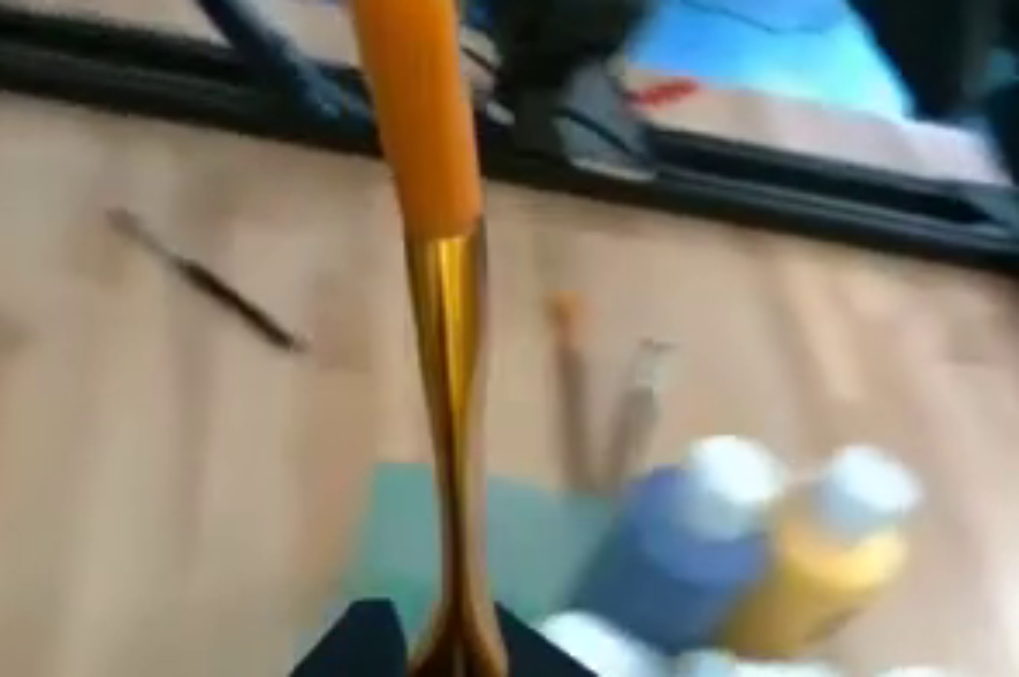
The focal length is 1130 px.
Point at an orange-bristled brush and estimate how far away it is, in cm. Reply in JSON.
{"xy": [443, 654], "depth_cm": 8.7}
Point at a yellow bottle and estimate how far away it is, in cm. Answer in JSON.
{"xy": [837, 533], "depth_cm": 36.6}
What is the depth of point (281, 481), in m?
0.526
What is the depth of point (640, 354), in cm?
63.7
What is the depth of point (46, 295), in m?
0.573
